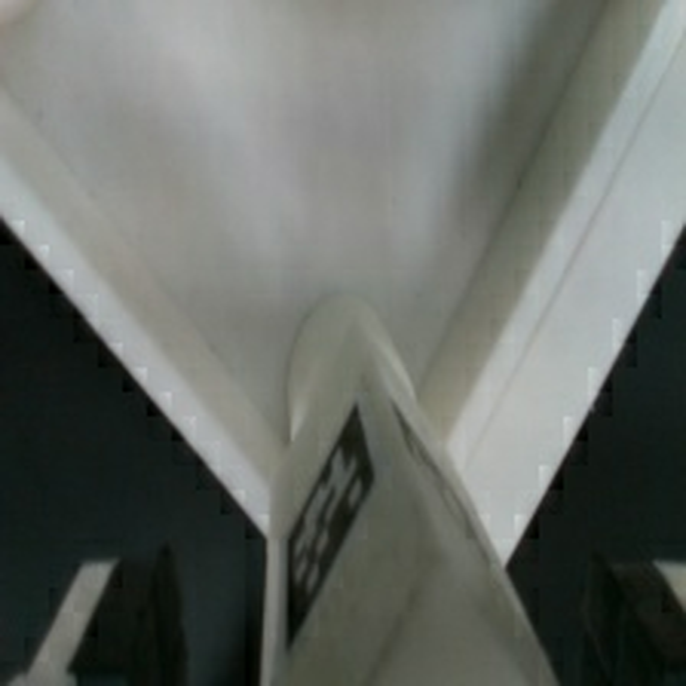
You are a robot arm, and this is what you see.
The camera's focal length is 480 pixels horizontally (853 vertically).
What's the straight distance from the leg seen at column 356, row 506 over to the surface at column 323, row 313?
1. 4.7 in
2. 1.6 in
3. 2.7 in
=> 3
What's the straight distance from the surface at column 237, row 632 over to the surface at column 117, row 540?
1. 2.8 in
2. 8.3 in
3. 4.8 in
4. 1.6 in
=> 4
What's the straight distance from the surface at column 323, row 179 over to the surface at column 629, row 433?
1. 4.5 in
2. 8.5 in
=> 1
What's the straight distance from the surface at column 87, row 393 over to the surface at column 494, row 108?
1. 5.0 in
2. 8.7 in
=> 1
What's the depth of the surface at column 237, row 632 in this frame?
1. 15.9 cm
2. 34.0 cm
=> 1
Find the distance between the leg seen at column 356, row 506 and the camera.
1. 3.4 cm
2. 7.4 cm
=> 2
